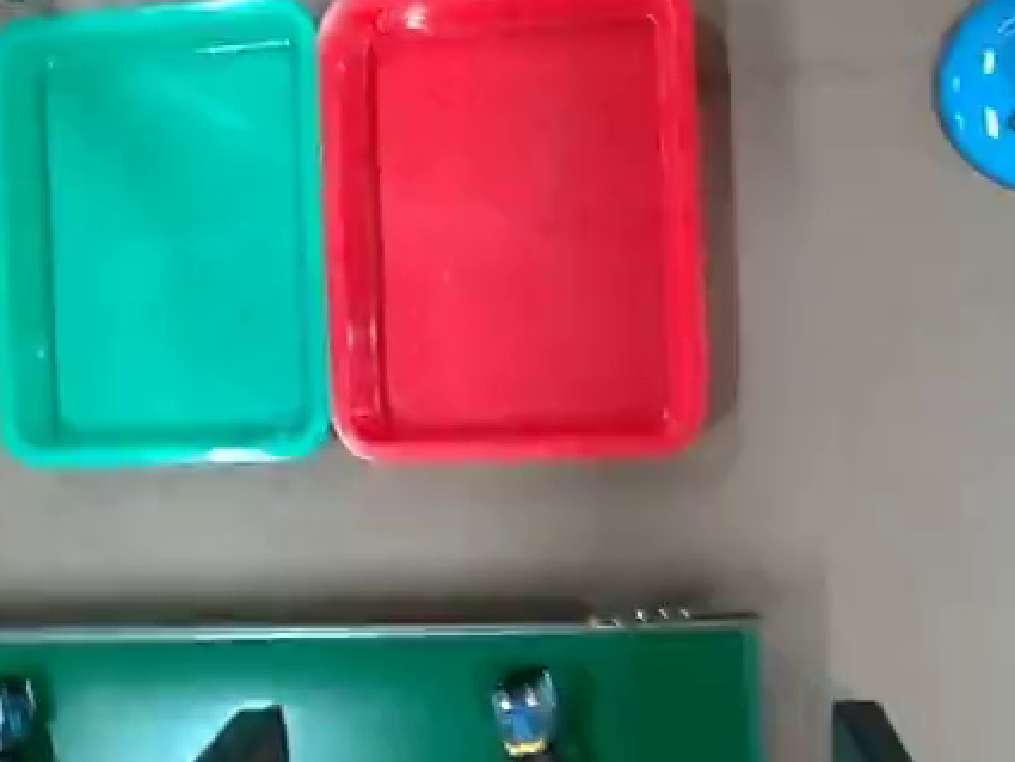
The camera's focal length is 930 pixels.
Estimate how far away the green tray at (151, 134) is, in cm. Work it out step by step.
Actual size ≈ 32.7 cm
Edge pixels: (147, 7), (165, 461)
Size in the image = sqrt((165 - 147)^2 + (461 - 7)^2) = 454 px
Depth = focal length * actual size / size in the image = 930 * 32.7 / 454 = 67.0 cm
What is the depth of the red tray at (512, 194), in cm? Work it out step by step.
Actual size ≈ 25.9 cm
Edge pixels: (328, 223), (698, 209)
Size in the image = sqrt((698 - 328)^2 + (223 - 209)^2) = 370 px
Depth = focal length * actual size / size in the image = 930 * 25.9 / 370 = 65.1 cm
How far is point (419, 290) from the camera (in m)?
0.67
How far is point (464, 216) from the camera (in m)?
0.67
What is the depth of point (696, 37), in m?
0.65
